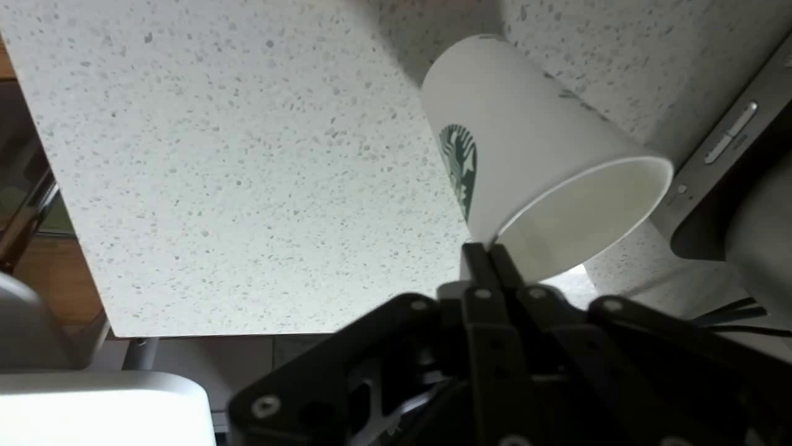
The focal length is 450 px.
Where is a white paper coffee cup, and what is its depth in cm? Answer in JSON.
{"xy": [532, 126], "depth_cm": 15.8}
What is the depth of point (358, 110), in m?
0.238
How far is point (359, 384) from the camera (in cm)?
9.8
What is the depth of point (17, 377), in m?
0.742
